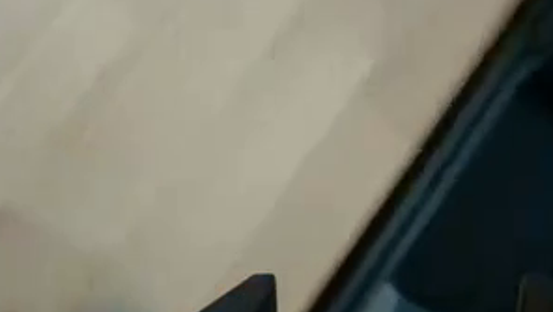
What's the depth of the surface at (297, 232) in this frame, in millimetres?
293 mm.

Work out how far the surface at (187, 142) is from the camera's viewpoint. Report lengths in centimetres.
26.7 cm.

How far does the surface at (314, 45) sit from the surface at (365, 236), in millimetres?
99 mm.

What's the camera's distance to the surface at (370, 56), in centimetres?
29.5 cm.

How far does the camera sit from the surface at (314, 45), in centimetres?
28.3 cm.

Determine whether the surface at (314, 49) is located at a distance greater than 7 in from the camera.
Yes.

